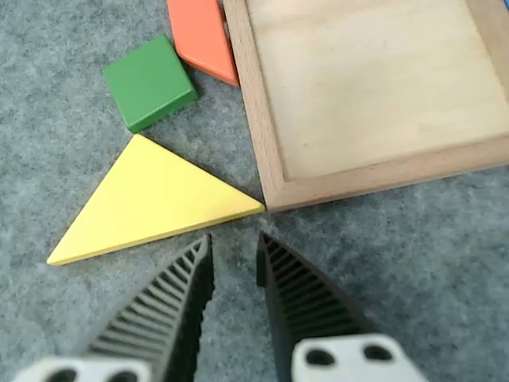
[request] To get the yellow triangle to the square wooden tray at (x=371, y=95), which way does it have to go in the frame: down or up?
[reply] up
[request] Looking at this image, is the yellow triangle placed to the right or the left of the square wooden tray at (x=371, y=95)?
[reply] left
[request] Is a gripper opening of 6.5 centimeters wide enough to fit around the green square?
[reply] Yes.
